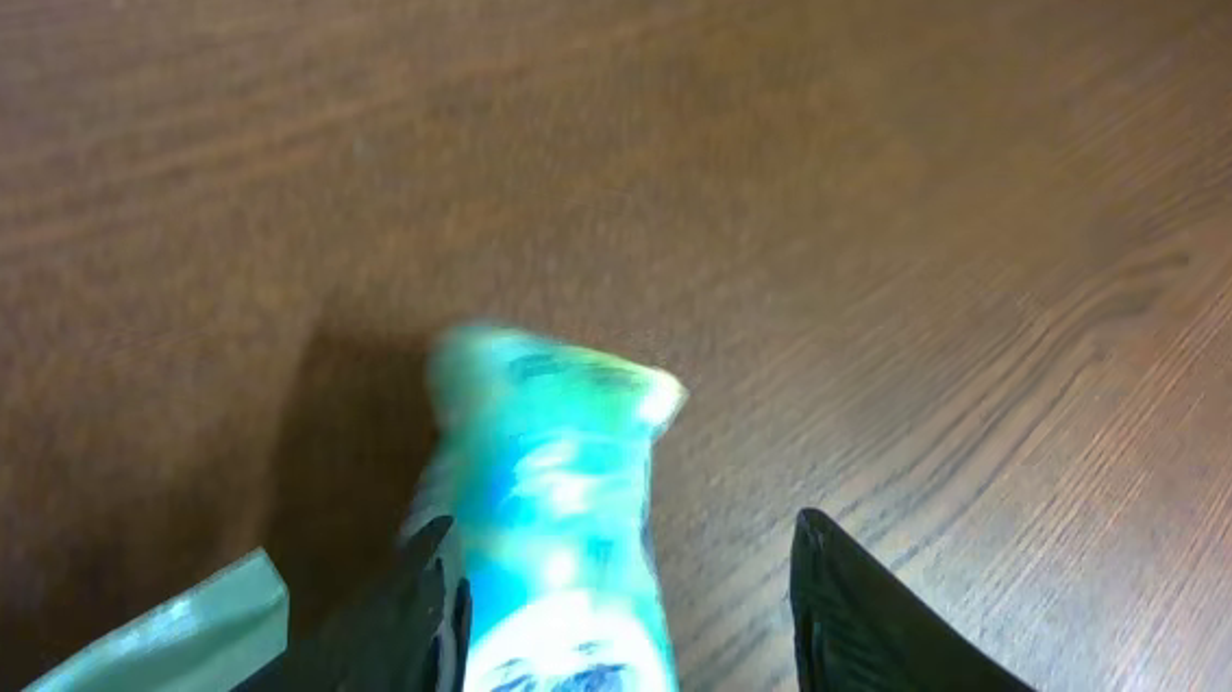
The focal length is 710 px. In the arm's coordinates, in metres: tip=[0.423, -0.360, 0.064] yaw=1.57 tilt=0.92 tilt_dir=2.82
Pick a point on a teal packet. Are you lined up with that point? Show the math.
Teal packet: at (556, 412)
Where the gripper would land, going straight down: (555, 562)
Error right in the picture ≈ 0.000 m
Error up in the picture ≈ 0.028 m
Picture right, in the arm's axes = (cos(yaw), sin(yaw)) = (cos(1.57), sin(1.57)) = (0.001, 1.000)
Picture up, in the arm's axes = (-sin(yaw), cos(yaw)) = (-1.000, 0.001)
Move = error right × picture right + error up × picture up = 0.000 × (0.001, 1.000) + 0.028 × (-1.000, 0.001) = (-0.028, 0.000) m
Goal = tip + move = (0.423, -0.360) + (-0.028, 0.000) = (0.395, -0.360) m
Distance to move = √((-0.028)² + 0.000²) = 0.028 m
Lined up (within 0.02 m)? 0.028 ≥ 0.02, so no
